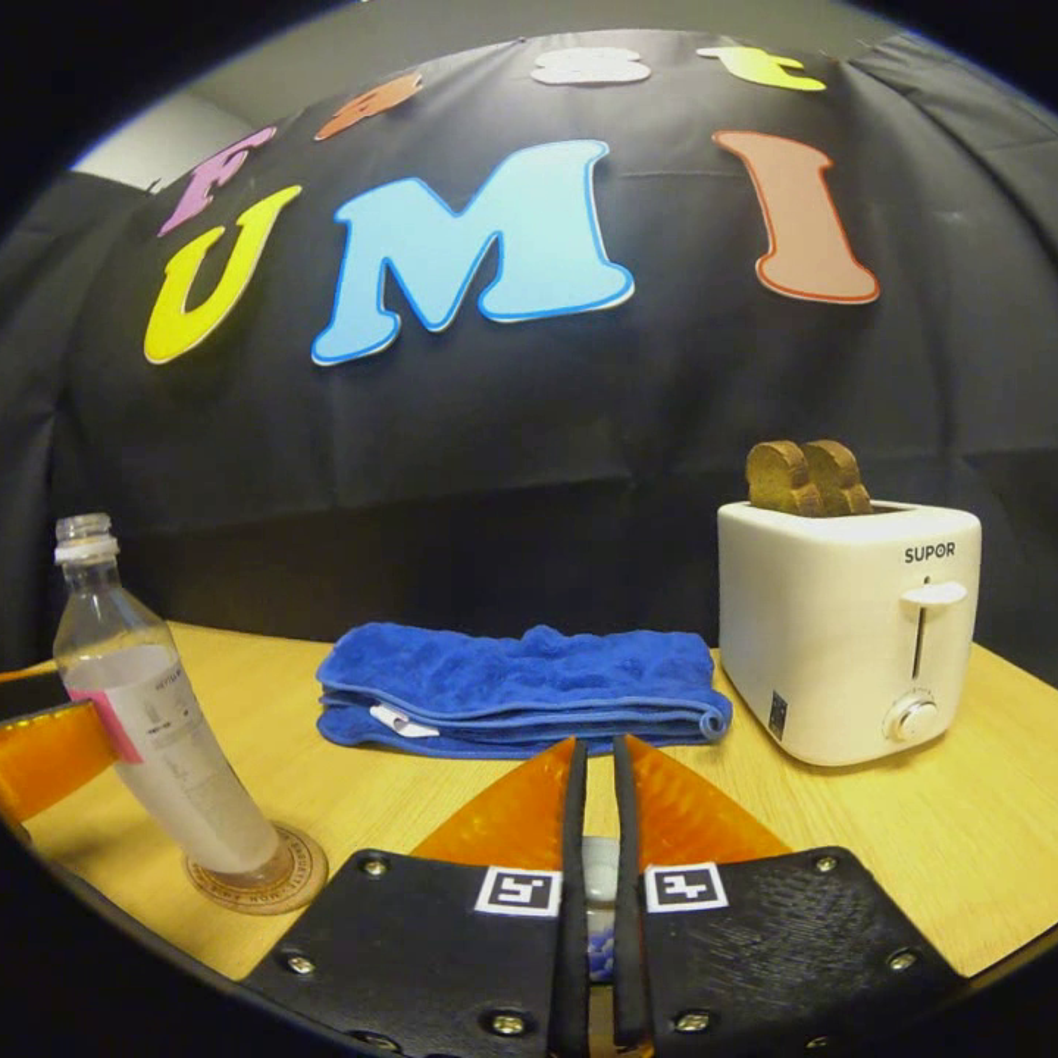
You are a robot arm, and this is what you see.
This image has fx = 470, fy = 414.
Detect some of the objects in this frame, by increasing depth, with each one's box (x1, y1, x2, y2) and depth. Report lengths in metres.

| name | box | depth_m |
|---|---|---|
| white toaster | [717, 501, 982, 766] | 0.206 |
| toasted bread slice | [802, 439, 873, 517] | 0.287 |
| blue towel | [317, 623, 732, 760] | 0.299 |
| toasted bread slice | [746, 441, 823, 517] | 0.302 |
| blue letter M | [312, 140, 633, 364] | 0.382 |

